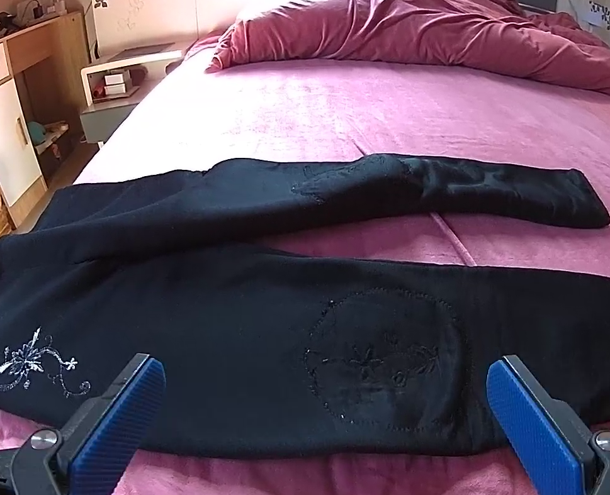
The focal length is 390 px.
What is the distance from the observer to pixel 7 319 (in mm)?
326

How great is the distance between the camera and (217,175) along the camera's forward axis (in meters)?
0.481

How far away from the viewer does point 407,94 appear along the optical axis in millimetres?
785

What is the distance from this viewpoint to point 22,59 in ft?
4.217

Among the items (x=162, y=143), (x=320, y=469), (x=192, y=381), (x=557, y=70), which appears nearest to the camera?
(x=320, y=469)

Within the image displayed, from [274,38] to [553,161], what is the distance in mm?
804

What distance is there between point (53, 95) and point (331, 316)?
2.257 meters

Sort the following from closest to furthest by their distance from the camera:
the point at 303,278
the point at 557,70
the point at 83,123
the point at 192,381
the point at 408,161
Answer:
the point at 192,381
the point at 303,278
the point at 408,161
the point at 557,70
the point at 83,123

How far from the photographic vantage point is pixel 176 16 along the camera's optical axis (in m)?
1.519

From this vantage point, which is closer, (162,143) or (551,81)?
(162,143)

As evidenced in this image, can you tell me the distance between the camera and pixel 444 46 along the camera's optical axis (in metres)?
0.980

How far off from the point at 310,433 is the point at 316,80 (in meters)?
0.809

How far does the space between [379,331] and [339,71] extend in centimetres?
81.4

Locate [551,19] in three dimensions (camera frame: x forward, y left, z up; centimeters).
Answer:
(131.9, -114.5, 107.6)

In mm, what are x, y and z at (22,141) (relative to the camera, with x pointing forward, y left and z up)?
(1235, 1160, 423)

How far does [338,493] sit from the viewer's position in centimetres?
22.4

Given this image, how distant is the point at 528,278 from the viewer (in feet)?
1.144

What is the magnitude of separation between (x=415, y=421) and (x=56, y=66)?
7.679 feet

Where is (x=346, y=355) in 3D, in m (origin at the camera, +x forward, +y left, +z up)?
(0.300, -0.033, -0.086)

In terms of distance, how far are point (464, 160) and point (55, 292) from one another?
0.542 m

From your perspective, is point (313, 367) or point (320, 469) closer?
point (320, 469)

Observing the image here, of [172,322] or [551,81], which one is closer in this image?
[172,322]

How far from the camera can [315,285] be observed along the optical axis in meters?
0.354
